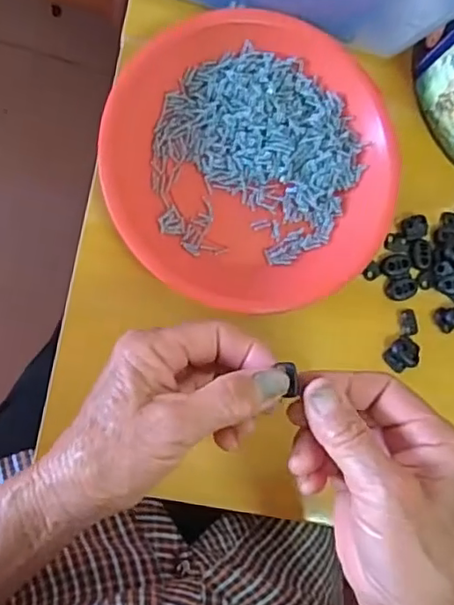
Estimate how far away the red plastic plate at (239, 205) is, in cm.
39.8
